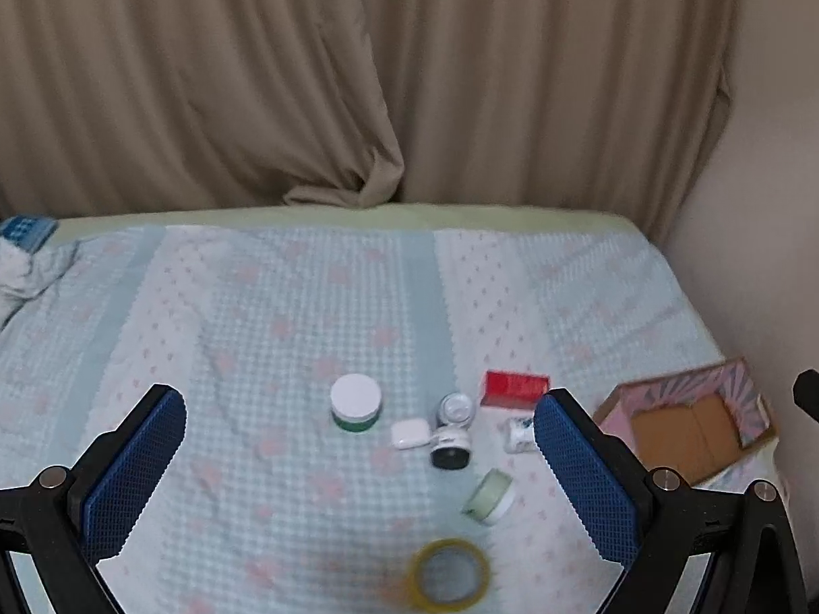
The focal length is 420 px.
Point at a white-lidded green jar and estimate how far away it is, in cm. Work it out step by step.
Location: (356, 403)
Edges: (356, 373), (356, 433)
Size in pixels = 433 - 373 = 60 px
Actual size ≈ 8.4 cm
Distance from the camera = focal length × actual size / size in pixels = 420 × 8.4 / 60 = 58.8 cm
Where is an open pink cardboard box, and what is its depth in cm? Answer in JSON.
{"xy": [692, 433], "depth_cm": 51.6}
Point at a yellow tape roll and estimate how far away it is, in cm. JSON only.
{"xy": [449, 575], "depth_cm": 41.1}
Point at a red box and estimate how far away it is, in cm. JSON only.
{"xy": [517, 387], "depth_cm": 57.6}
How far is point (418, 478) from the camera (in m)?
0.500
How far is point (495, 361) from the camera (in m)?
0.631
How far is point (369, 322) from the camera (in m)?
0.682
